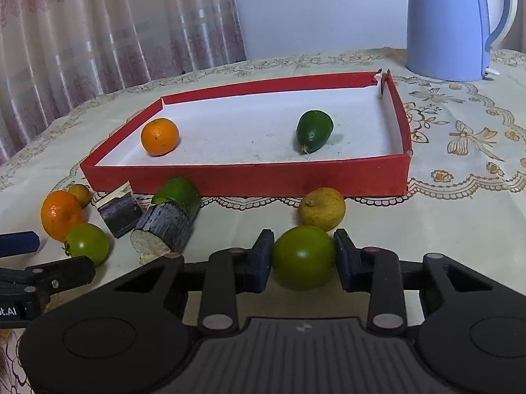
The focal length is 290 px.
From the camera's view, which of the two is not the leftmost: the small yellowish fruit at pixel column 81, row 194 or the round green fruit at pixel column 304, row 256?
=> the round green fruit
Is the blue kettle lost if only the left half of the frame is kept?
=> yes
Which side of the blue kettle, right or left from the camera's view, is nearer to the round green fruit at pixel column 304, row 256 for a hand to reach in?
=> left
If the picture were reflected across its vertical centre line, is the small orange at pixel column 159, row 137 then to the right or left of the dark green oval fruit at pixel column 314, row 130?
=> right
Suppose both were swapped for identical balls at the same spots. Which ball would appear tinier, the blue kettle or the small yellowish fruit at pixel column 81, row 194?
=> the blue kettle
Looking from the camera, where would a wedge on the green tomato-like fruit at pixel column 89, row 243 stop it from drifting sideways into the yellow fruit at pixel column 321, row 210, right or left?
=> right
